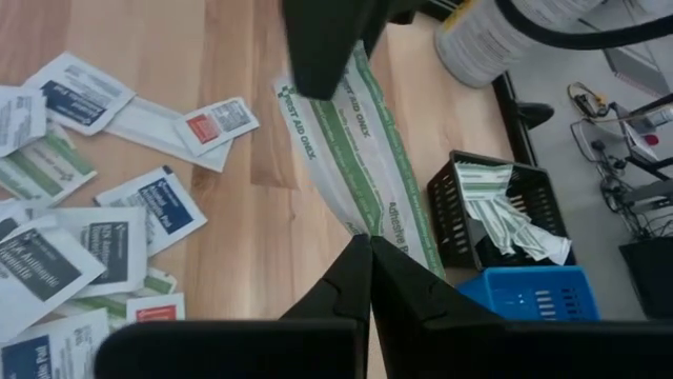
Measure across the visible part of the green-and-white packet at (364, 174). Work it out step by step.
Physical span ≈ 3.1 cm
Endpoints: (321, 193), (407, 157)
Apparent span = √((407 - 321)² + (193 - 157)²) = 93 px
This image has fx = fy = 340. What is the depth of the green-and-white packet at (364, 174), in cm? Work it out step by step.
Distance from the camera = focal length · physical span / apparent span = 340 · 3.1 / 93 = 11.3 cm
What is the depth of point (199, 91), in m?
0.275
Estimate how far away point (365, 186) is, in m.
0.111
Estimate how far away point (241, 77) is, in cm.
29.9
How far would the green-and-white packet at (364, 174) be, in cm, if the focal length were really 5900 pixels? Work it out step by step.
Distance from the camera = focal length · physical span / apparent span = 5900 · 3.1 / 93 = 196.7 cm
